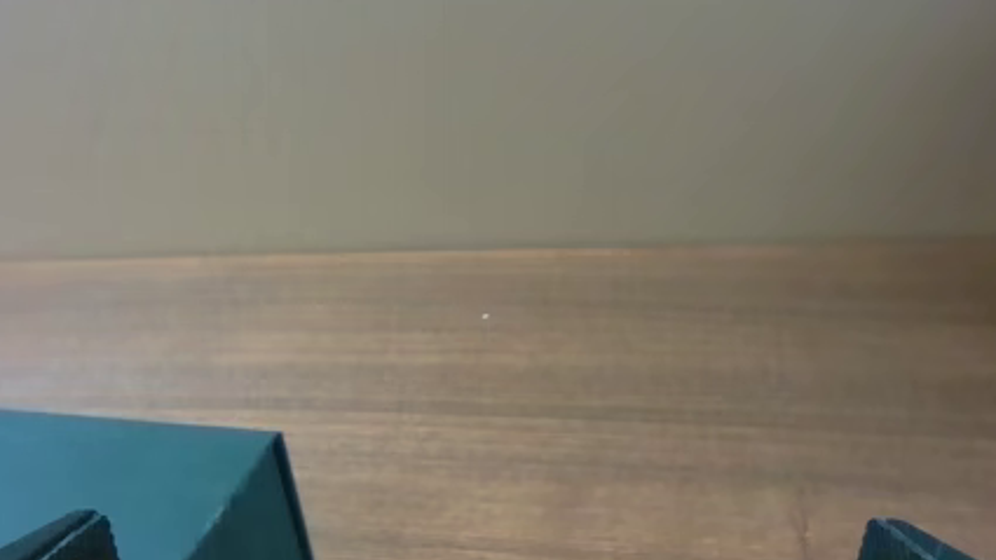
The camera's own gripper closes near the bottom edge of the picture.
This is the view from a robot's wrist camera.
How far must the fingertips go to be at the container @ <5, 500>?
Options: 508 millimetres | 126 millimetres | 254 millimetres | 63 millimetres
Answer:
254 millimetres
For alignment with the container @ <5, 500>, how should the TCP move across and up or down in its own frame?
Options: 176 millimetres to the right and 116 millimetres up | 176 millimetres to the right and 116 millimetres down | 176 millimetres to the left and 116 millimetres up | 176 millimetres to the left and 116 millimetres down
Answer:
176 millimetres to the left and 116 millimetres down
